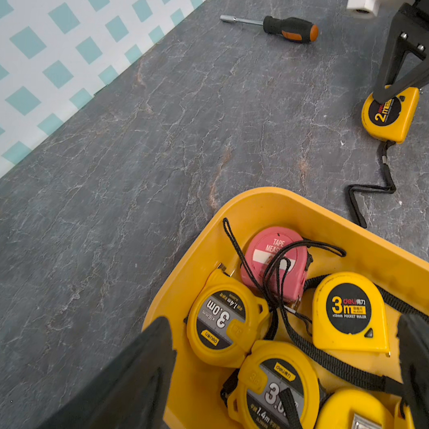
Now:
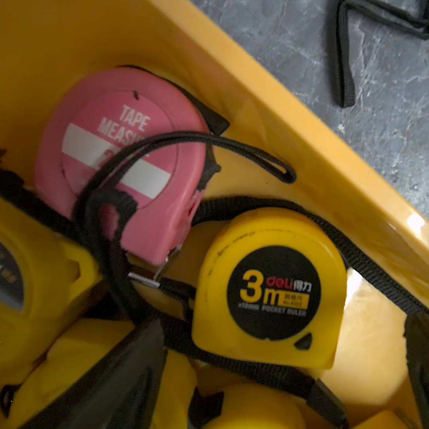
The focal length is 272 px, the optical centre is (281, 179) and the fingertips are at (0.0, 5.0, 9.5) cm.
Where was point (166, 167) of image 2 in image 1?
[293, 257]
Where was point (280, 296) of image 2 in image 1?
[351, 308]
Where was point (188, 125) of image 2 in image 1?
[299, 240]
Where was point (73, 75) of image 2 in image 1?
[252, 232]
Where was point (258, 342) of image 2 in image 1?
[346, 336]
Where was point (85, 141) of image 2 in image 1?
[261, 254]
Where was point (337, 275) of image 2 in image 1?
[376, 295]
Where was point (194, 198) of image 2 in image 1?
[304, 273]
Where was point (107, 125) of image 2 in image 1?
[269, 247]
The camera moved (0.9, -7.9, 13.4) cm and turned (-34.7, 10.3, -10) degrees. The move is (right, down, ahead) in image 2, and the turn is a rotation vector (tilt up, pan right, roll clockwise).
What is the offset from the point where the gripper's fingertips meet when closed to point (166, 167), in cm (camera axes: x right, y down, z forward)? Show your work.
Same point in image 1: (293, 257)
Lens distortion: small, but non-square pixels can throw off triangulation
Estimated depth ≈ 9.5 cm
Right of the camera = (x − centre x) × depth / focal length = (166 − 281) × 9.5 / 272 = -4.0 cm
Down from the camera = (y − centre y) × depth / focal length = (167 − 179) × 9.5 / 272 = -0.4 cm
From the fingertips = (right, down, depth) − fingertips = (-4.0, -0.4, 9.5) − (0.0, 5.0, 9.5) = (-4.0, -5.4, 0.0) cm
Is that point where the fingertips would close? no
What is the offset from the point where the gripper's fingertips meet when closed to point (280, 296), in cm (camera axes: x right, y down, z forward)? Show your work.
Same point in image 1: (351, 308)
Lens distortion: small
Corrected for the turn = (351, 308) rotated by (34.7, -10.3, 10) degrees = (289, 139)
Parallax in y = 139 − 296 = -157 px
Pixels from centre = 139 − 179 = -40 px
Depth = (focal length × move down − pixels from centre × move ahead) / parallax = (272 × (-7.9) − (-40) × 13.4) / (-157) = (-2148.8 − (-536)) / (-157) = -1612.8 / (-157) = 10.3 cm
Right of the camera ≈ 0.0 cm
Down from the camera ≈ 4.1 cm
From the fingertips = (right, down, depth) − fingertips = (0.0, 4.1, 10.3) − (0.0, 5.0, 9.5) = (0.0, -0.9, 0.8) cm
Is that point where the fingertips would close? maybe
